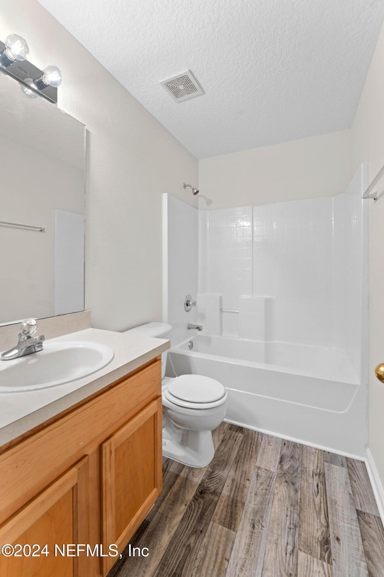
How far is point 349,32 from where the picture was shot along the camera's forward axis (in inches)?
54.0

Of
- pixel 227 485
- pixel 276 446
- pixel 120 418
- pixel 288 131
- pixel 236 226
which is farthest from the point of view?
pixel 236 226

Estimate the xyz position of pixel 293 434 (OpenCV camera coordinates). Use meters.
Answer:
(0.71, 1.02, 1.79)

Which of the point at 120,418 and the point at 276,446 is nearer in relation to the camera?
the point at 120,418

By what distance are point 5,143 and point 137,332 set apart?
1230 millimetres

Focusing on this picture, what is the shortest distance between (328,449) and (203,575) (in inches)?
43.5

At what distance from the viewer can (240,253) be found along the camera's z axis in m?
2.79

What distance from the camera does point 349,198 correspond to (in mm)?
2133

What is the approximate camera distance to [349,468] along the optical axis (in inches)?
60.9

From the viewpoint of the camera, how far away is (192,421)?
149 cm

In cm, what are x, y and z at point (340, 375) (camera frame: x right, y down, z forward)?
(105, 61, 181)

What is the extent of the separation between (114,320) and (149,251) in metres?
0.65

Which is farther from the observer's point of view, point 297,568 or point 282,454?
point 282,454

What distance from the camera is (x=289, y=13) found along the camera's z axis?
1276mm

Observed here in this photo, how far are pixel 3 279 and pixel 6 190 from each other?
1.26 feet

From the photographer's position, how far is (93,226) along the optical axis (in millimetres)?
1565

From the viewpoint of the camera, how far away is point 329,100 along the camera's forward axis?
6.22ft

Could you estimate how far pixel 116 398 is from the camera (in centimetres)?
92

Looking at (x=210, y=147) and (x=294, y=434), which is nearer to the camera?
(x=294, y=434)

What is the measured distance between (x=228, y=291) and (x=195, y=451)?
1638mm

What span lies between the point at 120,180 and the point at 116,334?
3.56 feet

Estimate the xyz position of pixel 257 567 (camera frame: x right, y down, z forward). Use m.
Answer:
(0.26, 1.11, 1.03)

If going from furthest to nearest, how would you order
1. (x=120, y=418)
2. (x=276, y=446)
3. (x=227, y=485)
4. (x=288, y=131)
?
(x=288, y=131), (x=276, y=446), (x=227, y=485), (x=120, y=418)
